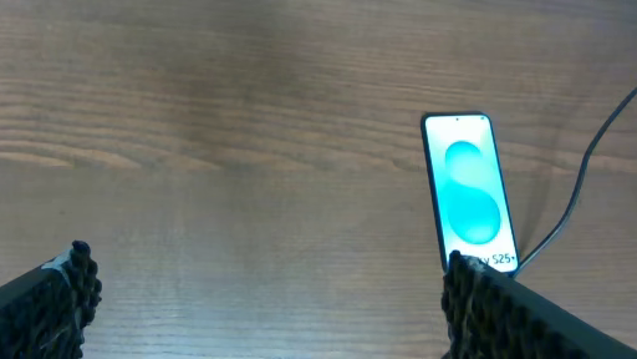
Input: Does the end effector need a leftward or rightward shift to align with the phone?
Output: Right.
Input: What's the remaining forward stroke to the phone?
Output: 0.271 metres.
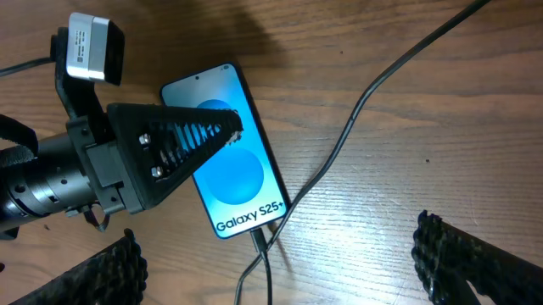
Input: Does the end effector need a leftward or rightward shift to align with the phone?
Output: Left.
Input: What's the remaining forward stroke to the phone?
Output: 0.167 metres.
